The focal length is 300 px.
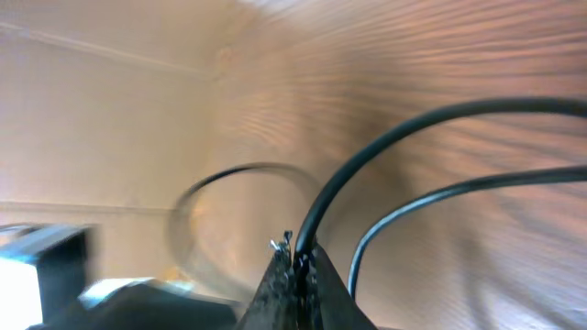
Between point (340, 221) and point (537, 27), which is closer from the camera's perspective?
point (537, 27)

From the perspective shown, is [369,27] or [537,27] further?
[369,27]

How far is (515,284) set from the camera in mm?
144

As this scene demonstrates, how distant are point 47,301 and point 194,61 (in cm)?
72.0

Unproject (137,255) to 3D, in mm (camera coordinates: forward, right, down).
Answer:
(811, -421, 251)

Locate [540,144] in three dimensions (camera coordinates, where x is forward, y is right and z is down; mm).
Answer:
(142, 120, -9)

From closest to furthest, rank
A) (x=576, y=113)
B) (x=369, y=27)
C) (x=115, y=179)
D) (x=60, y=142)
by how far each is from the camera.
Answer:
(x=576, y=113) < (x=369, y=27) < (x=60, y=142) < (x=115, y=179)

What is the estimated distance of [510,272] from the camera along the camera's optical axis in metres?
0.146

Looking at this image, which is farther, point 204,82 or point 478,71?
point 204,82

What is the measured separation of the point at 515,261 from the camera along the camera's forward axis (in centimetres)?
14.5

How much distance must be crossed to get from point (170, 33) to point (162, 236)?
0.541 meters

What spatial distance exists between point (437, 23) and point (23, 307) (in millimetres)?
296

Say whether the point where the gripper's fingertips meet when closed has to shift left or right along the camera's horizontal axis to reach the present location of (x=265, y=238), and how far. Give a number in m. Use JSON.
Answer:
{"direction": "left", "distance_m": 0.035}

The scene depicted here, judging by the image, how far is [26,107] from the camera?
646 millimetres

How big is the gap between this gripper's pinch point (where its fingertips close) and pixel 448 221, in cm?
12.8

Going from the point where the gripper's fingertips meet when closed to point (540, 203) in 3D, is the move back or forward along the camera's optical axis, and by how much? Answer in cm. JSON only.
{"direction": "forward", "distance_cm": 4.4}

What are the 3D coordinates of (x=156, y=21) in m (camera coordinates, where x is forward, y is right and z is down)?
(0.721, -0.328, -0.348)

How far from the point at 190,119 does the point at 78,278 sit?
0.666 meters

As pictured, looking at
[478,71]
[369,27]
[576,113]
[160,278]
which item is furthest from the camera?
[160,278]

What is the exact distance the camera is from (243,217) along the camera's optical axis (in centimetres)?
51.7

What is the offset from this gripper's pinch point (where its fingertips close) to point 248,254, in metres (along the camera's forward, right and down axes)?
(0.382, -0.068, 0.111)

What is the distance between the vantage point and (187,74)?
77.4 cm

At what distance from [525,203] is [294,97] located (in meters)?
0.292

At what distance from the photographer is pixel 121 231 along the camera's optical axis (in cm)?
78.0

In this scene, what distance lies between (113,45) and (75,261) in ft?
2.252

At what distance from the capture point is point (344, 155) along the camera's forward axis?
28.0cm

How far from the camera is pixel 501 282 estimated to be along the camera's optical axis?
15.0 cm
